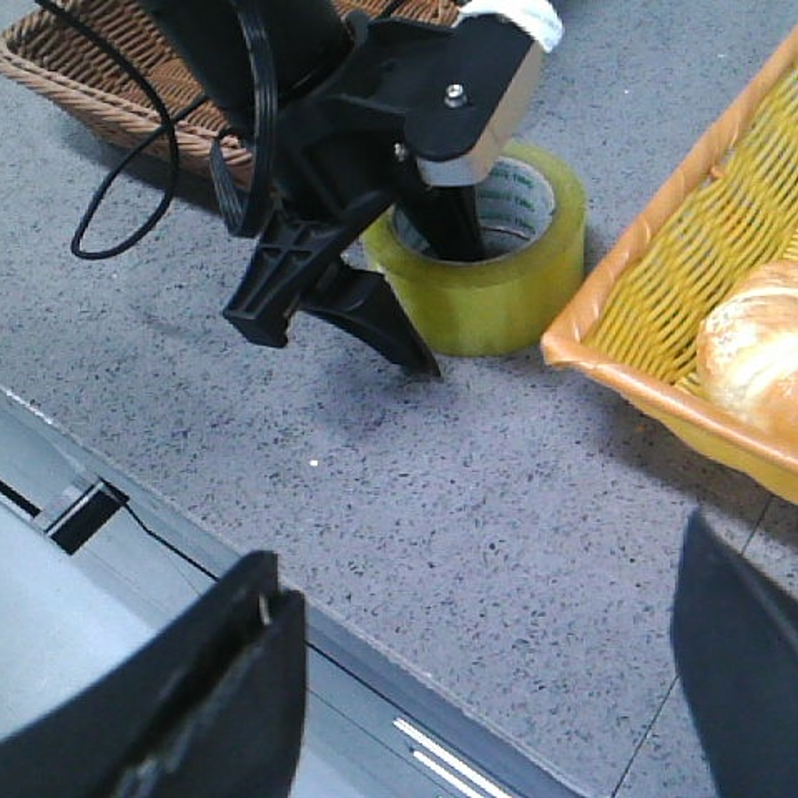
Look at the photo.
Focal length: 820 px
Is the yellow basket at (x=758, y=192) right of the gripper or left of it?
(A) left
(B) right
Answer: B
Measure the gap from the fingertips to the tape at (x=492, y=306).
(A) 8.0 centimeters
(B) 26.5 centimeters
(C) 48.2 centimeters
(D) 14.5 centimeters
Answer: B
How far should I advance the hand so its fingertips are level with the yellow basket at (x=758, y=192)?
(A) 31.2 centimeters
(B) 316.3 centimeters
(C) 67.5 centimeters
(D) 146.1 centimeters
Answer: A
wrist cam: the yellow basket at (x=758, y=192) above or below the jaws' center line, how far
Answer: 1.6 centimeters up.
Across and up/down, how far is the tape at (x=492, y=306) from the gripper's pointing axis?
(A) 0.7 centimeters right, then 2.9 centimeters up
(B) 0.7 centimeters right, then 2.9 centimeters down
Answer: B
